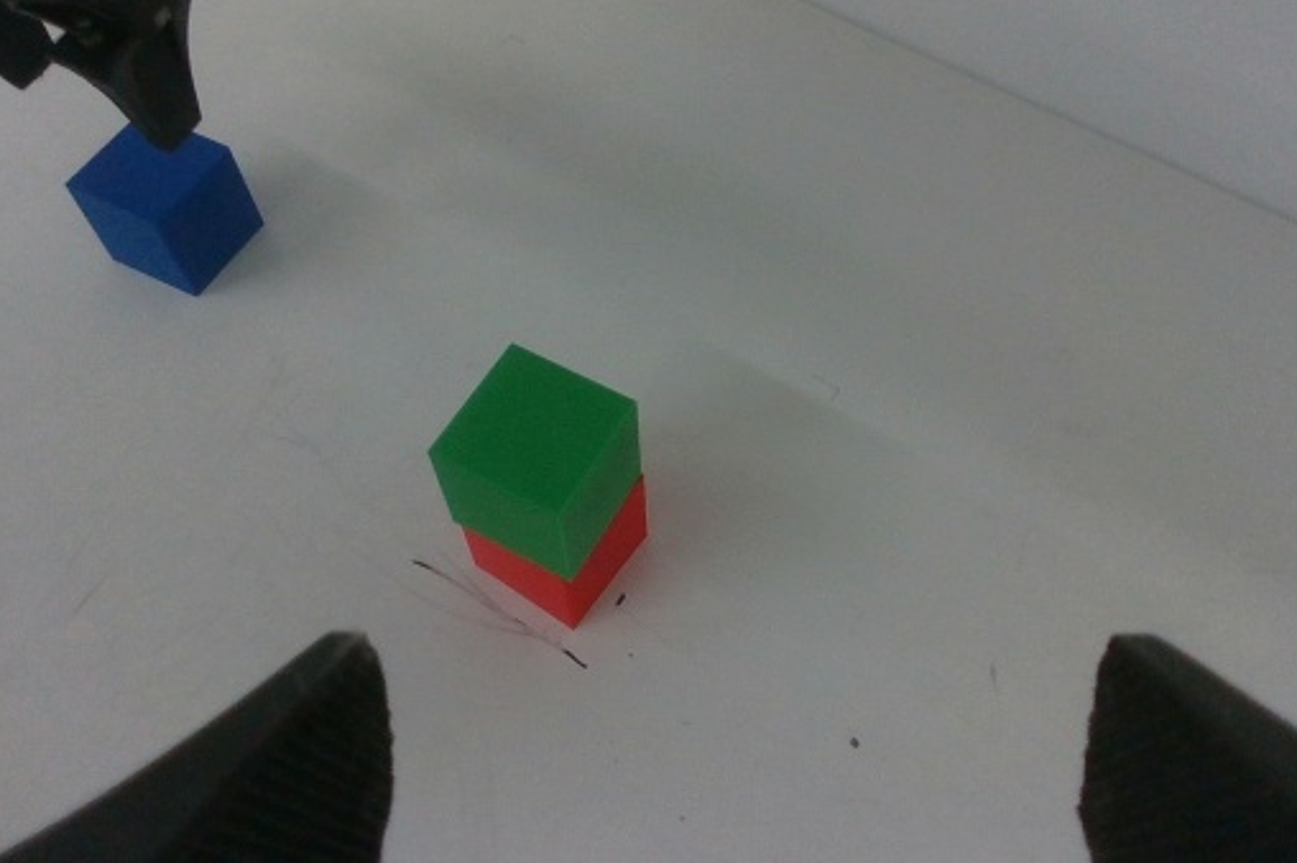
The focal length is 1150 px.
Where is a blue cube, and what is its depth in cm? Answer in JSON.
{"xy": [167, 202], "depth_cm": 51.0}
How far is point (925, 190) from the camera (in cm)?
58.6
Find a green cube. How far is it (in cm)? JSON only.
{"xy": [537, 455], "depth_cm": 38.0}
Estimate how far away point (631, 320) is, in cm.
54.0
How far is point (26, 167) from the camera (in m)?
0.608
